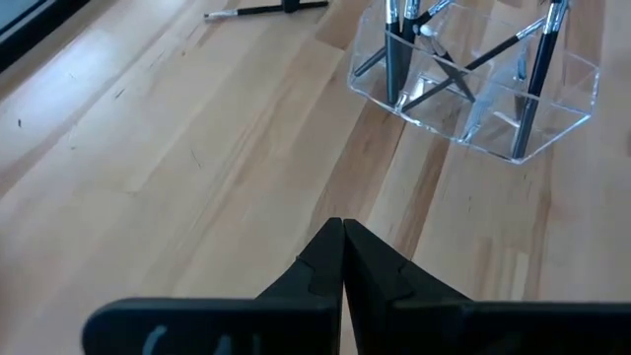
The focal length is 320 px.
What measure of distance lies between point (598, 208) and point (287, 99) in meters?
0.299

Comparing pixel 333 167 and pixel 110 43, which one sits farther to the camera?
pixel 110 43

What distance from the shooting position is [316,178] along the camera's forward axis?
27.3 cm

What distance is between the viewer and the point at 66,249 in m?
0.233

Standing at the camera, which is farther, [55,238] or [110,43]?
[110,43]

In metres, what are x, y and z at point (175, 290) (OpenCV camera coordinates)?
(-0.102, 0.078, 0.227)

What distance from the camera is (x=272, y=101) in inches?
11.95

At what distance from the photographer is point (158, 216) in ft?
0.816

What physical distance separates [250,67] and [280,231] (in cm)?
17.2

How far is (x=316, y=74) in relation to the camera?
322mm

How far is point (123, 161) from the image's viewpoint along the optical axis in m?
0.266

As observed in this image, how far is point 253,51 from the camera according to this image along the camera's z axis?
32.8 cm

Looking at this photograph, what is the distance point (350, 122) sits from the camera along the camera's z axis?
30.0cm

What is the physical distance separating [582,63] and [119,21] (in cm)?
51.0

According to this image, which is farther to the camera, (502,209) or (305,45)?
(305,45)

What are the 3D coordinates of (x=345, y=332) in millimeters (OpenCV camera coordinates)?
(20, 107, 224)

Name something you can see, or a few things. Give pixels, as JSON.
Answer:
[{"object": "dark brush", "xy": [247, 11]}]

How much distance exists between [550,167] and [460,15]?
0.207 meters
